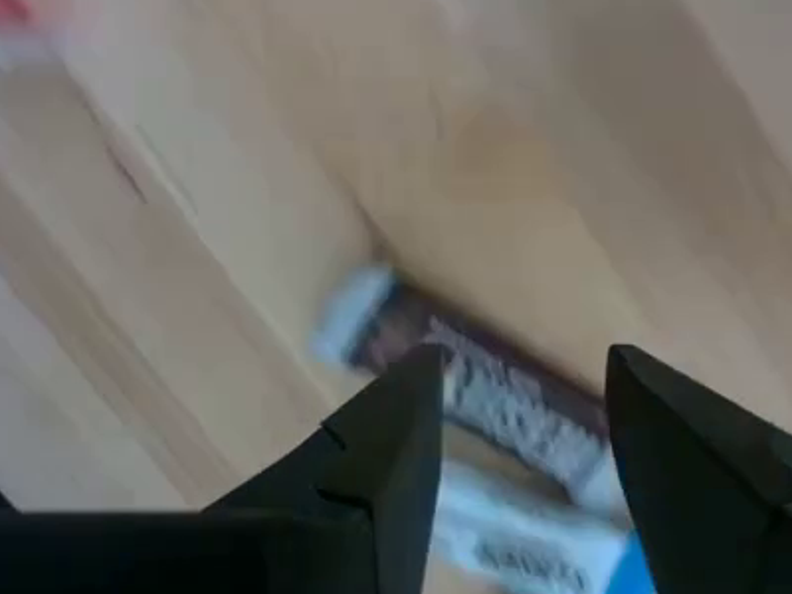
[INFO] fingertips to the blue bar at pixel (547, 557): 82mm
